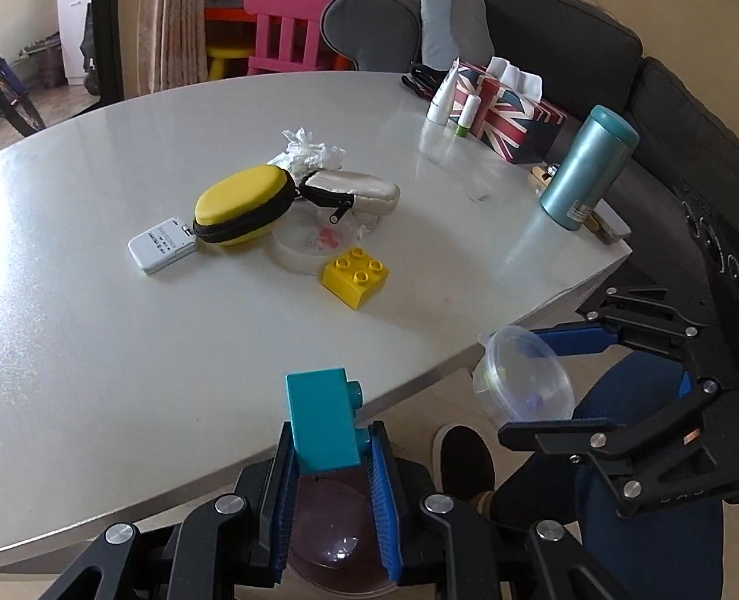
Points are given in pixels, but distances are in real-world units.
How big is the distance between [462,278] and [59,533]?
337 millimetres

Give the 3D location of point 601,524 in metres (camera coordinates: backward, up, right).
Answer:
(-0.226, -0.183, 0.211)

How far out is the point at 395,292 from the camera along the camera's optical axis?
0.268m

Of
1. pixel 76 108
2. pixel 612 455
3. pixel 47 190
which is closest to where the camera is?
pixel 612 455

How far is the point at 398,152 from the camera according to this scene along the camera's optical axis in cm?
40.8

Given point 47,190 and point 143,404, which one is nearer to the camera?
point 143,404

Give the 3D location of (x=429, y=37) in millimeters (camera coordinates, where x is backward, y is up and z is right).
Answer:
(-637, 573, 143)

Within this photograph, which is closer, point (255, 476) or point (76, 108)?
point (255, 476)

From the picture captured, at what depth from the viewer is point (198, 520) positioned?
0.207 feet

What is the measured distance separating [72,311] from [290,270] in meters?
0.164

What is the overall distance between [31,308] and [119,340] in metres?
0.093

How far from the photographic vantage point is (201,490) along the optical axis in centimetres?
16.5

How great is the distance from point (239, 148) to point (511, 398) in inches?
13.59

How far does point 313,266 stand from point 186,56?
137.5 centimetres

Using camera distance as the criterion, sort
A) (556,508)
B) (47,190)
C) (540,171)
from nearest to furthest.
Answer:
1. (47,190)
2. (556,508)
3. (540,171)

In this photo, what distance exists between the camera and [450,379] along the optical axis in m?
0.772

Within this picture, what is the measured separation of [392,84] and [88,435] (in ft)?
2.230

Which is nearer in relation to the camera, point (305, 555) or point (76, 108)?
point (305, 555)

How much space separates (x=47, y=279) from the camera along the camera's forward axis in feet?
0.663

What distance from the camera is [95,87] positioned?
124.5cm

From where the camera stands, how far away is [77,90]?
134.8 centimetres

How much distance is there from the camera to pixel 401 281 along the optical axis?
0.908 ft

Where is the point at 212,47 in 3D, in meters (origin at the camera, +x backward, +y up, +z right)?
(-1.093, 1.028, -0.574)
